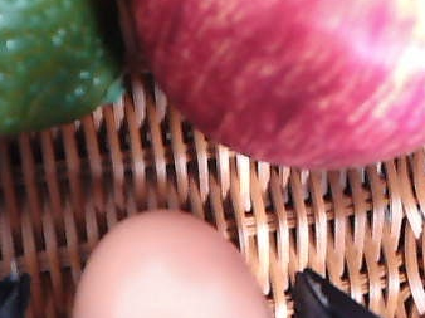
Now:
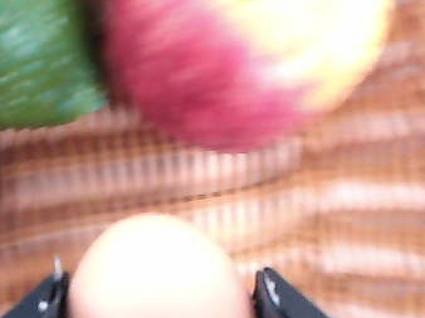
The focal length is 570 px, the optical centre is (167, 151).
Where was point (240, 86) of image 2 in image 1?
[363, 85]
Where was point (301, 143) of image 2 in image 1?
hidden
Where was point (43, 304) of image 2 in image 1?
on the gripper
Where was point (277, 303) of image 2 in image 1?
on the gripper
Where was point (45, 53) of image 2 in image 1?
[28, 23]
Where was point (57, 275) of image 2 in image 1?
on the gripper
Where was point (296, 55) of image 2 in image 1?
out of view
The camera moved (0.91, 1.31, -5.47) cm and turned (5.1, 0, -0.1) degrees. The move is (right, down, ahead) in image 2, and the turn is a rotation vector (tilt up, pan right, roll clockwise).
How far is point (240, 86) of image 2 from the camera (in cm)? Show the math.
Same point in image 1: (363, 85)
Lens distortion: small
Corrected for the turn = (363, 85) rotated by (-5.1, 0, 0.1) degrees = (362, 136)
Disparity in x = 362 - 240 = 122 px
Pixels from centre = 362 - 167 = 195 px
Depth = (focal length · move right - pixels from centre · move ahead) / disparity = (570 · 0.91 - 195 · (-5.47)) / 122 = (518.7 - (-1066.65)) / 122 = 1585.35 / 122 = 13.0 cm
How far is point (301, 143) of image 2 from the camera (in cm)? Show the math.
Same point in image 1: hidden, so can't triangulate
Depth by eye ≈ 20.2 cm
